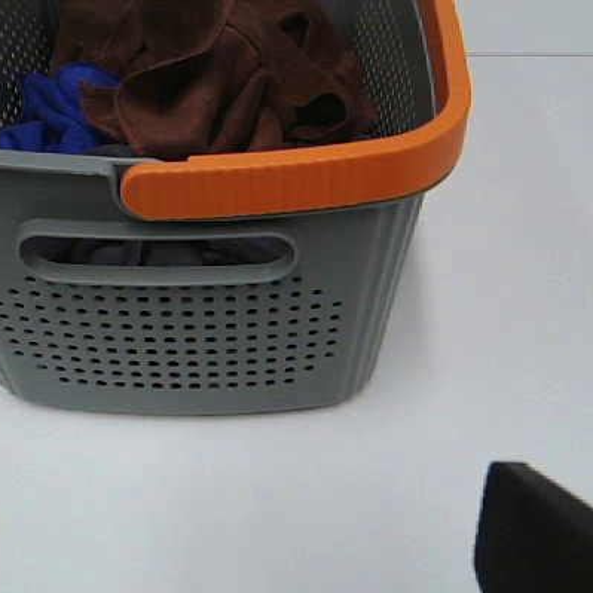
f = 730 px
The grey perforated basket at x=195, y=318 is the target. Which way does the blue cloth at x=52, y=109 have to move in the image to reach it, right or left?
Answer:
right
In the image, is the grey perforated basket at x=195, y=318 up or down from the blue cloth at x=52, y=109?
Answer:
down
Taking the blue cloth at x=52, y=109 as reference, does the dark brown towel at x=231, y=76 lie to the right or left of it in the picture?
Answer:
right
